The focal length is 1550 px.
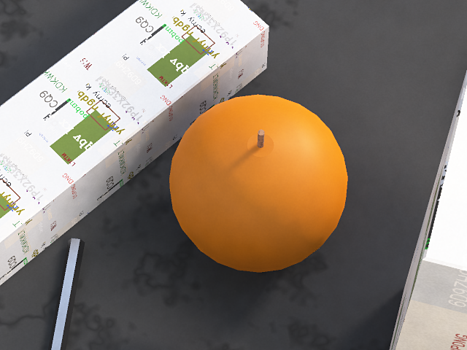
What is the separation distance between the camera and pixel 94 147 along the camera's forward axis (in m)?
0.621

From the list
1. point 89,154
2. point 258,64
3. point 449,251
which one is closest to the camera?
point 449,251

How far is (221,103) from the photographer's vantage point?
61.1cm

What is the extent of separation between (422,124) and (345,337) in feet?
0.343

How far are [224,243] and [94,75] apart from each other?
0.311ft

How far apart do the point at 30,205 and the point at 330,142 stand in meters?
0.120

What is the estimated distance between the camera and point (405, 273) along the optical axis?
0.637 metres

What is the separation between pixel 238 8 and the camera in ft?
2.137

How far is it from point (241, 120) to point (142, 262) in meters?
0.082

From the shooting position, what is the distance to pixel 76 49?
25.25 inches

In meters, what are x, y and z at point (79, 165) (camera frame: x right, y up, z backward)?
(-0.061, 0.004, -0.618)

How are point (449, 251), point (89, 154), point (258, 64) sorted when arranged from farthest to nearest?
point (258, 64), point (89, 154), point (449, 251)

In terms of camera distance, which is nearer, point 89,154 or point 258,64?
point 89,154

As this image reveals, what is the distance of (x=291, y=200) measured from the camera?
0.587m

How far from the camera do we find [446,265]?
436 mm

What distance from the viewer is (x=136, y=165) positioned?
64.8 cm

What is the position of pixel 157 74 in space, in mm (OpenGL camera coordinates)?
(-31, 41, -637)

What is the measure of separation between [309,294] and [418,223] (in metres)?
0.057

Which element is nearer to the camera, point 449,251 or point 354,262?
point 449,251

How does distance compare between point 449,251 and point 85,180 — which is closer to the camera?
point 449,251

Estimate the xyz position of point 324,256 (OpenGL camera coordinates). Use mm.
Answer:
(38, -34, -641)

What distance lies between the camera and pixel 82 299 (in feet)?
2.070

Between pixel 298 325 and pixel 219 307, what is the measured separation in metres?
0.033
